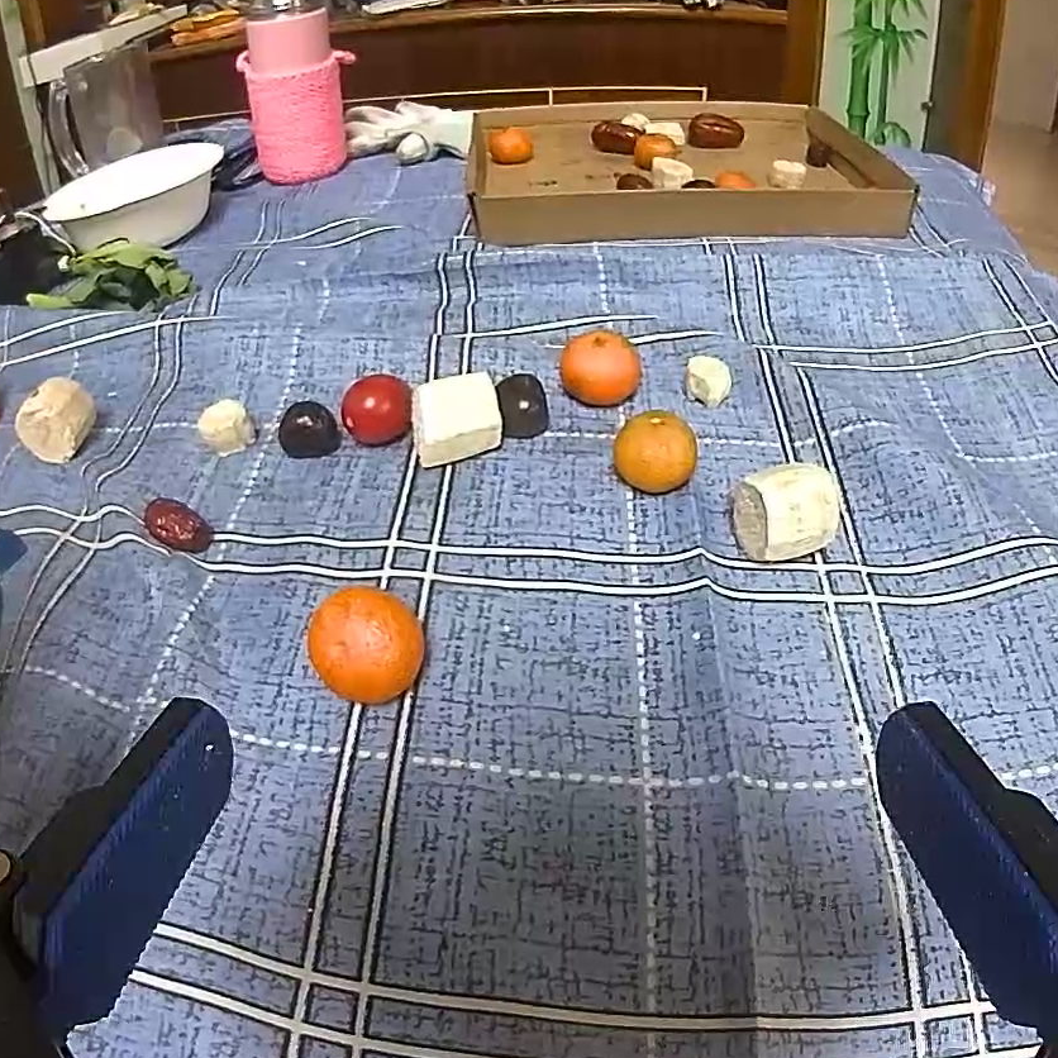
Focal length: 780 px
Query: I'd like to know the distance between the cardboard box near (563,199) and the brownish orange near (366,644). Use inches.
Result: It comes to 12.9 inches.
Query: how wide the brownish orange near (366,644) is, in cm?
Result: About 3.5 centimetres, judging by the image.
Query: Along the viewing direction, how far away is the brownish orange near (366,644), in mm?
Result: About 212 millimetres.
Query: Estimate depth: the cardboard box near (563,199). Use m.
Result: About 0.450 metres from the camera.
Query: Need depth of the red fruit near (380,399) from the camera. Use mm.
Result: Close to 314 millimetres.
